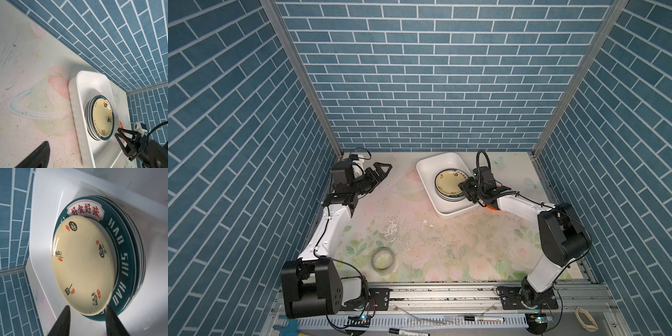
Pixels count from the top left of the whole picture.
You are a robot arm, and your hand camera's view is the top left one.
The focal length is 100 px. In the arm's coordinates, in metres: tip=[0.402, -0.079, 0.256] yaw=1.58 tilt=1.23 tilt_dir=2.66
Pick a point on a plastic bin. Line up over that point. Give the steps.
Plastic bin: pixel (83, 85)
Going straight down, the gripper lands at: (8, 148)
Offset right in the image ≈ 0.197 m
Offset up in the image ≈ 0.233 m
Image right, in the arm's axes = (cos(yaw), sin(yaw)) = (cos(1.58), sin(1.58)) = (-0.009, 1.000)
Image up, in the arm's axes = (-sin(yaw), cos(yaw)) = (-1.000, -0.009)
Move = offset right * image right + offset up * image up = 0.197 * (-0.009, 1.000) + 0.233 * (-1.000, -0.009) = (-0.235, 0.195) m
Target = tip + move = (0.402, -0.079) + (-0.235, 0.195) = (0.167, 0.116) m
Length of the move = sqrt((-0.235)^2 + 0.195^2) = 0.305 m
Lined up to begin with (within 0.02 m)? 0.305 >= 0.02, so no
